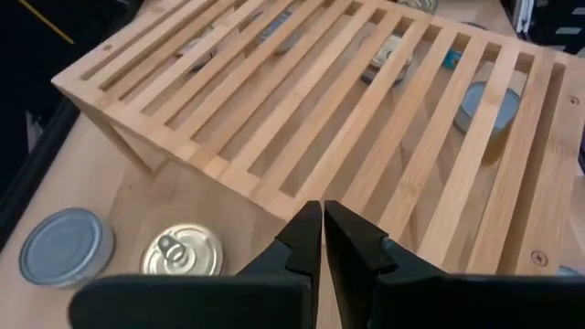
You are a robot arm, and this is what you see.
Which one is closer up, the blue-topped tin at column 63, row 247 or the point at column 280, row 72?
the point at column 280, row 72
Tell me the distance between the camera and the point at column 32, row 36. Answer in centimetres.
111.1 centimeters
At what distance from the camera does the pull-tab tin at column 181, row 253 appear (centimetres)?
30.8 centimeters
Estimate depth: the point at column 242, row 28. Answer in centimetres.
30.3 centimeters
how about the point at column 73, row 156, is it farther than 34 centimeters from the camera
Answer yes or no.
yes
